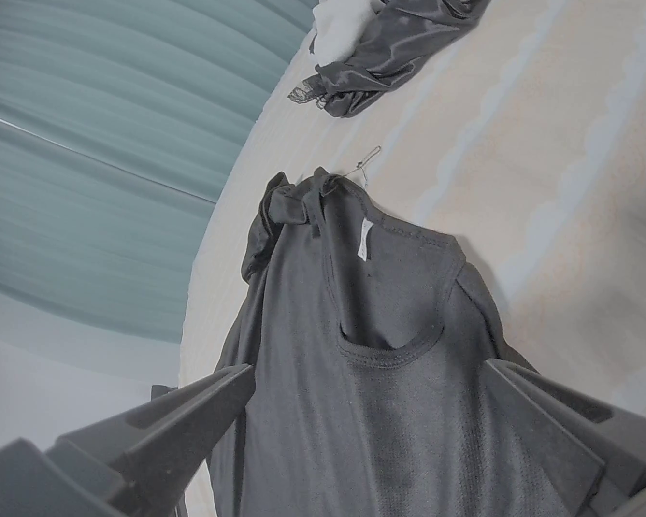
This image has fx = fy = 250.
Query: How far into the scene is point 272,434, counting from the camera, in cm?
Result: Looks like 23.7 centimeters.
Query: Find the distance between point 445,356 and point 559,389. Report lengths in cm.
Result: Around 6.8 centimeters, point to point.
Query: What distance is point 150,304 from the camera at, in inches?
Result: I'd estimate 79.0 inches.
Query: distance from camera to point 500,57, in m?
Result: 0.119 meters, roughly.
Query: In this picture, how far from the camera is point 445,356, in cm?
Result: Somewhere near 11.8 centimeters.
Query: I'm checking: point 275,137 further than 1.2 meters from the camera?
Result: no
